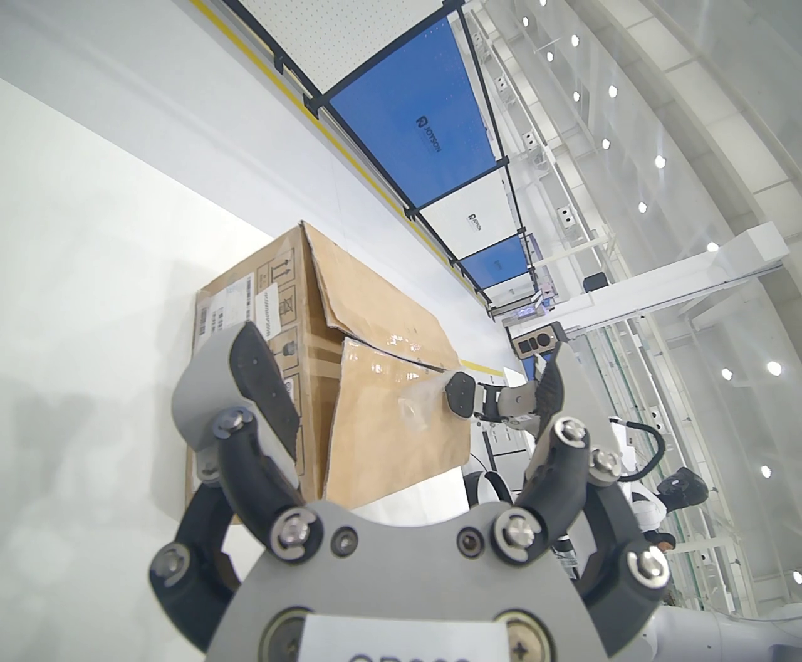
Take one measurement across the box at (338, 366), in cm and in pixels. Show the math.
Physical span ≈ 28.4 cm
Edge pixels: (254, 253), (423, 479)
Span in pixels = √((423 − 254)² + (479 − 253)²) = 282 px
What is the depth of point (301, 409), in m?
0.213
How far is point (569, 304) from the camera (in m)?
6.219
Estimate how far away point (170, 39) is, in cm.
111.1
